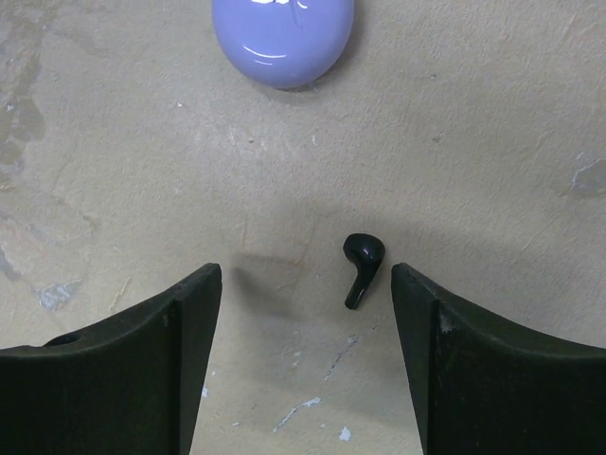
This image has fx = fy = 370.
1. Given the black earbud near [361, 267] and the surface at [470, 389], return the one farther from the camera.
It would be the black earbud near [361, 267].
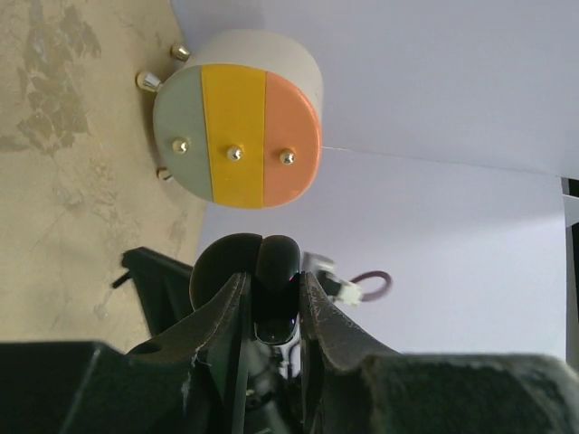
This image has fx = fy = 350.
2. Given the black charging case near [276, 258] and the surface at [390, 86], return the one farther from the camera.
It would be the surface at [390, 86].
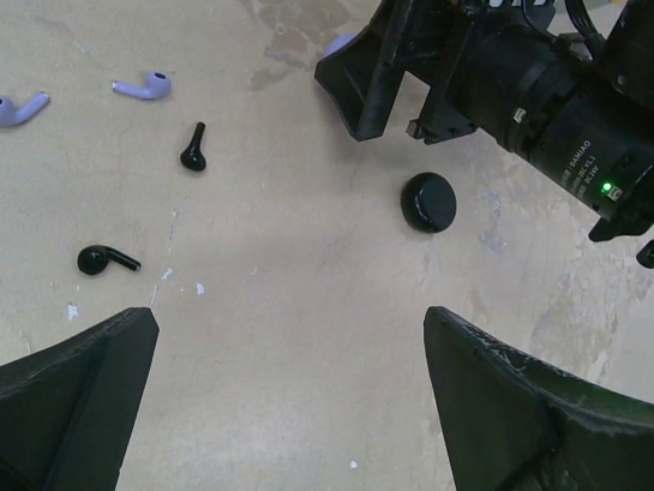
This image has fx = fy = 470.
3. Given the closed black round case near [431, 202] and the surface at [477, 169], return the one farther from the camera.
It would be the surface at [477, 169].
